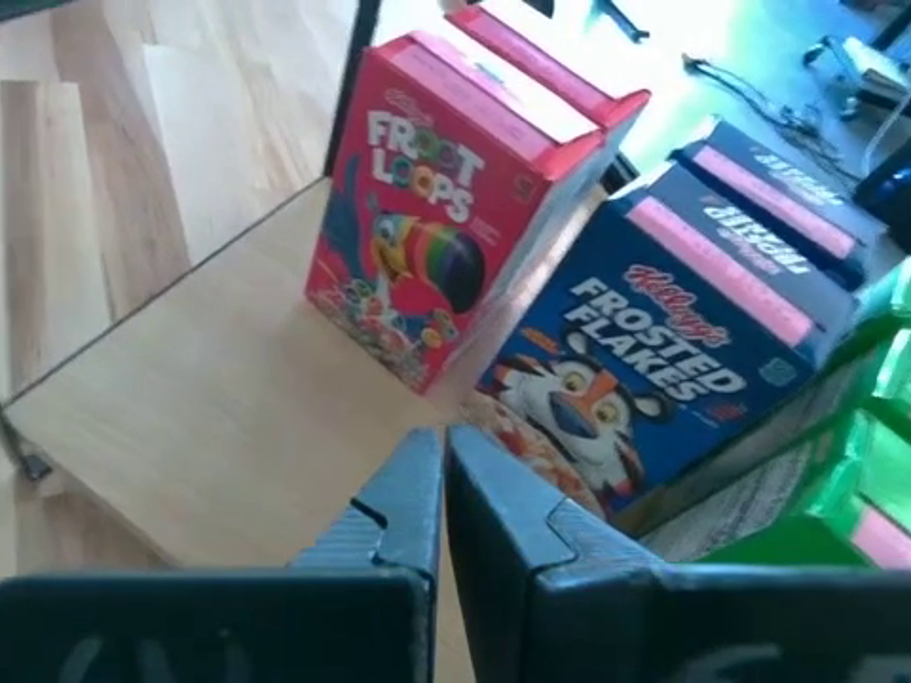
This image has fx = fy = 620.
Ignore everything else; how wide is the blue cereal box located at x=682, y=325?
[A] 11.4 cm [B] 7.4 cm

B

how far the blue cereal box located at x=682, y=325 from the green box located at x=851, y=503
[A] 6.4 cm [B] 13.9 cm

A

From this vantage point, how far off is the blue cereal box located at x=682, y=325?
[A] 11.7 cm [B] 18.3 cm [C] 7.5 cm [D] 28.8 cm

B

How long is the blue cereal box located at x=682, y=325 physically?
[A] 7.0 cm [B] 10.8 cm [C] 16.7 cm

B

